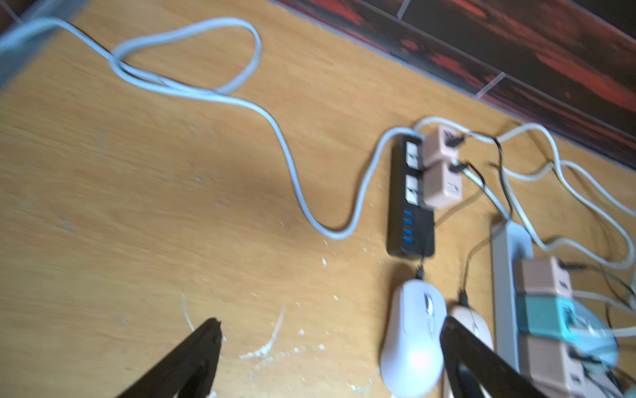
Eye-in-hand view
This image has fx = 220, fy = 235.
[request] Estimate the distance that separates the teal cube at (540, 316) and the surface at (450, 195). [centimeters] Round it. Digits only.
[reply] 16
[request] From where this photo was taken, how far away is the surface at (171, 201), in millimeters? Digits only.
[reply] 233
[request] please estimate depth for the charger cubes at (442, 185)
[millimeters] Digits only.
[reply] 249
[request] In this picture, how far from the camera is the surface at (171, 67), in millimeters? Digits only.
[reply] 280
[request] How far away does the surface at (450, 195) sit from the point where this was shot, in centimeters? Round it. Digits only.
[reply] 24
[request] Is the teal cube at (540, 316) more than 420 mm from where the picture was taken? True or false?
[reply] False
